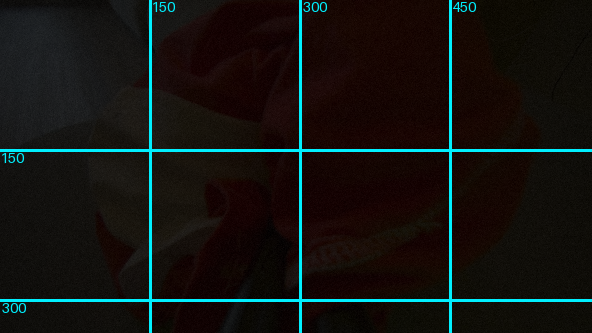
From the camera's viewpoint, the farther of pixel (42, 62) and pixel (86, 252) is pixel (42, 62).
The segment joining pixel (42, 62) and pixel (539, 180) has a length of 190.3 cm.
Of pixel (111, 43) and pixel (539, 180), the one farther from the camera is pixel (111, 43).
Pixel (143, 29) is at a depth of 118.0 cm.
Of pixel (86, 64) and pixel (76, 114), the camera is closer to pixel (76, 114).
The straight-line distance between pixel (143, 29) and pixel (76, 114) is 62.7 cm.
